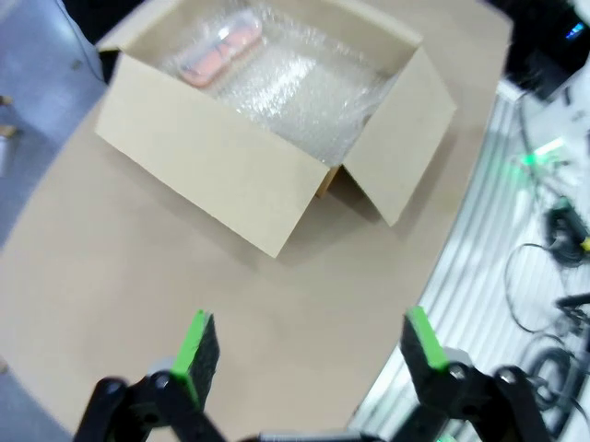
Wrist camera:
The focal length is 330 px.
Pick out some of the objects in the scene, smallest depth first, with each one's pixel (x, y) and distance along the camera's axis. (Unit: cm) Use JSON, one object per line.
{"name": "open cardboard box", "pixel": [254, 181], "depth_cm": 38.6}
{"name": "pink packaged item", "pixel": [242, 29], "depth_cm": 49.3}
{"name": "clear bubble wrap", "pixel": [301, 85], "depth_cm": 49.6}

